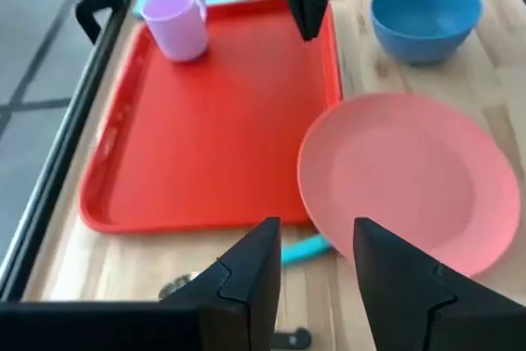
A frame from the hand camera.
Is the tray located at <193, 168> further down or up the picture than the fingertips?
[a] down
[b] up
[b]
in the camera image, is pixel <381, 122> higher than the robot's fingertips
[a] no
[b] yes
[b]
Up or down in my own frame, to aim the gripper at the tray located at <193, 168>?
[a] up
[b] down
[b]
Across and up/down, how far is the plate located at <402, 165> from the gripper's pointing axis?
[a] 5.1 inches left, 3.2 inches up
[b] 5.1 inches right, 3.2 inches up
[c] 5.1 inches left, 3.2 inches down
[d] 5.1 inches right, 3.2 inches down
[d]
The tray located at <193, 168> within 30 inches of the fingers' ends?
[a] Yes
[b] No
[a]
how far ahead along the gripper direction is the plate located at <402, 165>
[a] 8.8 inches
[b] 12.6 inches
[b]
